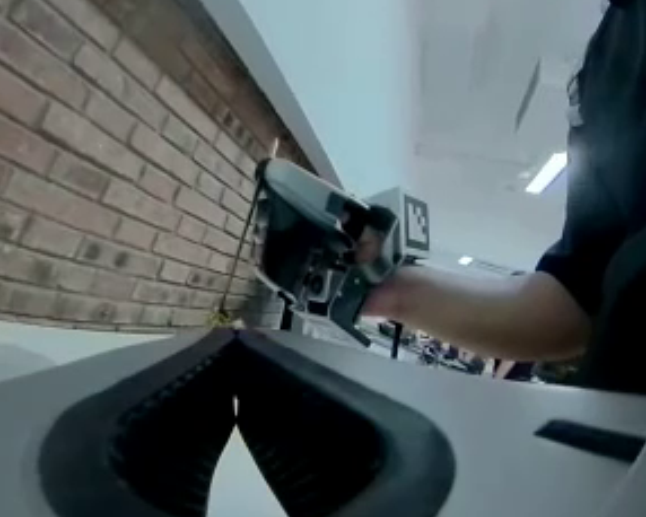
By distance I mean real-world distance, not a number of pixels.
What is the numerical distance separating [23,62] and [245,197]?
0.74 meters

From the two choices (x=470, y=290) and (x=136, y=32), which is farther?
(x=136, y=32)

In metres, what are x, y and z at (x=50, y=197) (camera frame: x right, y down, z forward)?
(-0.428, -0.076, 0.428)

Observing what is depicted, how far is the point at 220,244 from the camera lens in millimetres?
963

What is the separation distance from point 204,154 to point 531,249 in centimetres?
635.4

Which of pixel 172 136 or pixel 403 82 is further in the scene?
pixel 403 82

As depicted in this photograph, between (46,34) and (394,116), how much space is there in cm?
209.0

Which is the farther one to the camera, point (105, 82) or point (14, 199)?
point (105, 82)

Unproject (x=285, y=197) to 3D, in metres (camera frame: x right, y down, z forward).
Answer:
(-0.030, -0.050, 0.282)

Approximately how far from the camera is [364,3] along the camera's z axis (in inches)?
41.72

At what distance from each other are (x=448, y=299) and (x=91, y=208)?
1.848 feet

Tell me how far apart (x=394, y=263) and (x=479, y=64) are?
307.5cm

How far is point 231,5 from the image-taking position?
488mm

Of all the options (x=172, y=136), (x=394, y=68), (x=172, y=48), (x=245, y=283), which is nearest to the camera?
(x=172, y=48)

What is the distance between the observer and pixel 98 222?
53.8 centimetres

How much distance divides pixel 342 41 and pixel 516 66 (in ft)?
7.73

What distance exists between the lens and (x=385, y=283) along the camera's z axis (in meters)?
0.34

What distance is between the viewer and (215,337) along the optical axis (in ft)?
0.35

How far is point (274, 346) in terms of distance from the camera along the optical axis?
107 millimetres

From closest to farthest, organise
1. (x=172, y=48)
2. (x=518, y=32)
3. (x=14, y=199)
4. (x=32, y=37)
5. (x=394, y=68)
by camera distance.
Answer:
(x=32, y=37)
(x=14, y=199)
(x=172, y=48)
(x=394, y=68)
(x=518, y=32)

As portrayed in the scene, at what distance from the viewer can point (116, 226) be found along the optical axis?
58.4cm

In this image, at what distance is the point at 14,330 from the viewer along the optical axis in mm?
421

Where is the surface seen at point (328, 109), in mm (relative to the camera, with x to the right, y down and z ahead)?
(33, -462, 1018)
